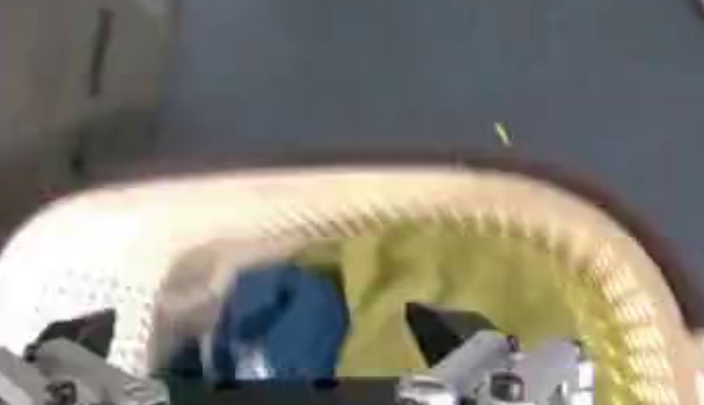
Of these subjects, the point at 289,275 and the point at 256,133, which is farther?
the point at 256,133

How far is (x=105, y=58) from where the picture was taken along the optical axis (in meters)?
0.599

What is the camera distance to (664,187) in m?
0.573

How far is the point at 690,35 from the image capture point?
1.928ft

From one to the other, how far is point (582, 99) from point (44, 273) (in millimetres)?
455

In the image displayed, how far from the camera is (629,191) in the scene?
1.892ft

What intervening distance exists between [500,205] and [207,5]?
0.461 meters

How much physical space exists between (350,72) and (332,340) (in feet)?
0.948

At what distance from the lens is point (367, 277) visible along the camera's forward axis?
45.7 cm

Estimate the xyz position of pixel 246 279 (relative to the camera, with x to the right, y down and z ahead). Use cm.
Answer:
(-7.9, 5.6, 49.8)

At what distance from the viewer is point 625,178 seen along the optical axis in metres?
0.579

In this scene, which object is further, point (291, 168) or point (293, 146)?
point (293, 146)

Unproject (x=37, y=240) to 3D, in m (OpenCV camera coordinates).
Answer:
(-0.221, 0.028, 0.449)

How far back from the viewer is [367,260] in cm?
45.7

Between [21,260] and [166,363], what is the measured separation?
18.9 centimetres

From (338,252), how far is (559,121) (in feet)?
0.798

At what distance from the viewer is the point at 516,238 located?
1.337 feet

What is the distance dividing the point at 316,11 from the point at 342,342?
35.8 centimetres

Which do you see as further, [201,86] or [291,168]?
[201,86]

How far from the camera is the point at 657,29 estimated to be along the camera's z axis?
1.950 feet

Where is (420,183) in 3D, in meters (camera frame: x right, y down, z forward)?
(0.035, -0.011, 0.373)
